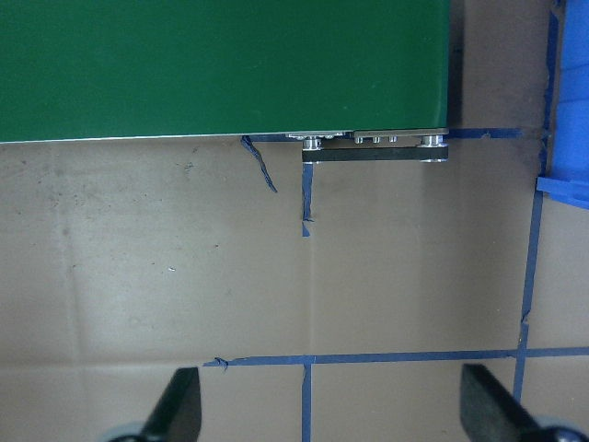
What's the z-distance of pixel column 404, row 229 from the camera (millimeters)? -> ~446 mm
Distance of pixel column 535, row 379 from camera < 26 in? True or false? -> True
